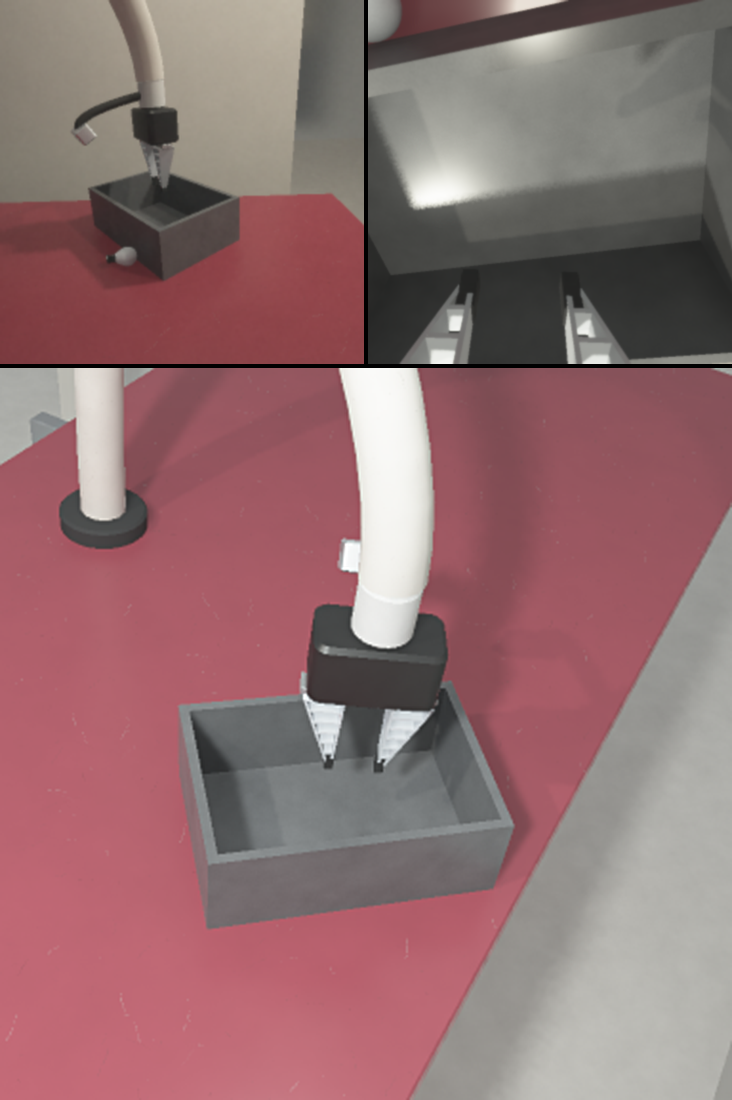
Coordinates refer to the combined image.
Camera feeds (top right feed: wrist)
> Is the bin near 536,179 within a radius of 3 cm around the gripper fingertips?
nope
